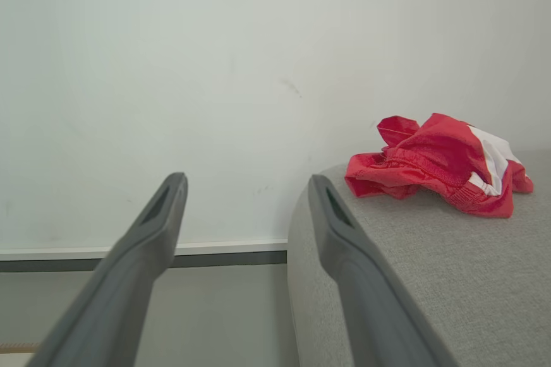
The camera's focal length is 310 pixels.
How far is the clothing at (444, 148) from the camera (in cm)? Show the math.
True size ≈ 8.1 cm
Endpoints: (437, 192), (449, 117)
Size in the image = √((449 − 437)² + (192 − 117)²) = 76 px
Distance = focal length × true size ÷ size in the image = 310 × 8.1 ÷ 76 = 33.0 cm
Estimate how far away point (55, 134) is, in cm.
60.0
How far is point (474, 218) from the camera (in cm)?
31.5
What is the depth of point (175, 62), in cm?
54.3
